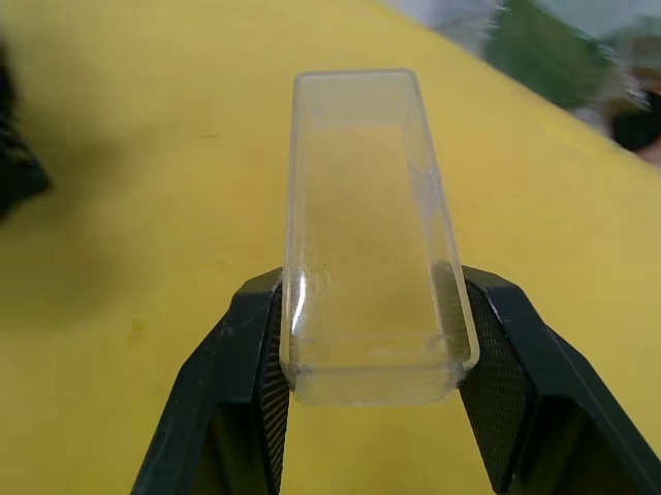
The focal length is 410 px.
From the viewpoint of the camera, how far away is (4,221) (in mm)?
162

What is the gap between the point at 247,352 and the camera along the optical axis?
6.5cm

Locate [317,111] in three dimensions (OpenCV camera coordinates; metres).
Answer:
(-0.004, -0.038, 0.117)

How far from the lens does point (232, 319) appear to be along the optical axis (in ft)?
0.234

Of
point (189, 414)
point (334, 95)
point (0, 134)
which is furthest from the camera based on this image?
point (0, 134)

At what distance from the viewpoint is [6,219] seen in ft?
0.534

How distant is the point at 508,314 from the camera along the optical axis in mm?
69

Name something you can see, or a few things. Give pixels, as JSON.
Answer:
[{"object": "clear cover", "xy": [367, 232]}]

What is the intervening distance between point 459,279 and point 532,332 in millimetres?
18

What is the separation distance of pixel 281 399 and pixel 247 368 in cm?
1.4

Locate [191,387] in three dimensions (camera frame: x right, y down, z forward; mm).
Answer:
(-21, 22, 61)

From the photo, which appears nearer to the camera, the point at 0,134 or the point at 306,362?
the point at 306,362

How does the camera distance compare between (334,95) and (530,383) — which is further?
(334,95)

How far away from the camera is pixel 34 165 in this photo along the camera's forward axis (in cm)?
17.4

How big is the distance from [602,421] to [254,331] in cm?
5.3

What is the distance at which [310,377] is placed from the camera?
2.81 inches

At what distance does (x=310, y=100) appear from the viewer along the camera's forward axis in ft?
0.376

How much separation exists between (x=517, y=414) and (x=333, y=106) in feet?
0.297
